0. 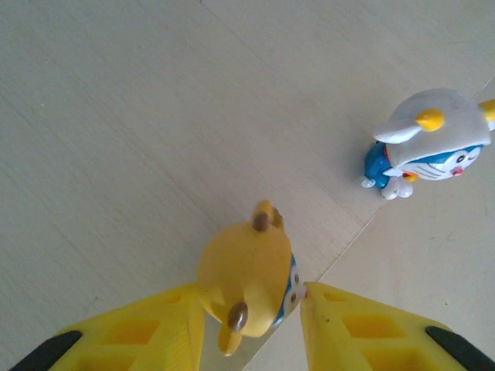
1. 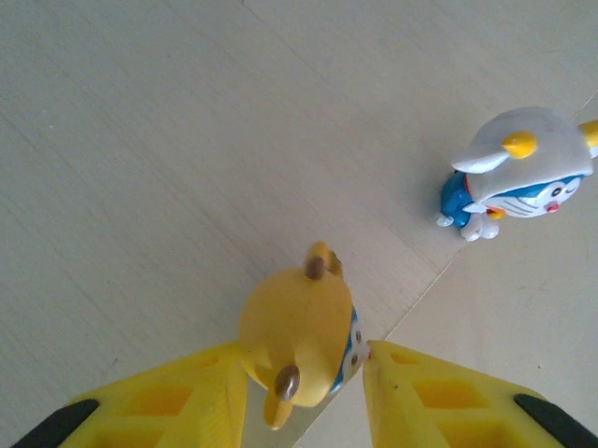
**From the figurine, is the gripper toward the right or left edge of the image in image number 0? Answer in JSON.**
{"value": "left"}

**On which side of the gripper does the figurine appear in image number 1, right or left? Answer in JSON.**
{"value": "right"}

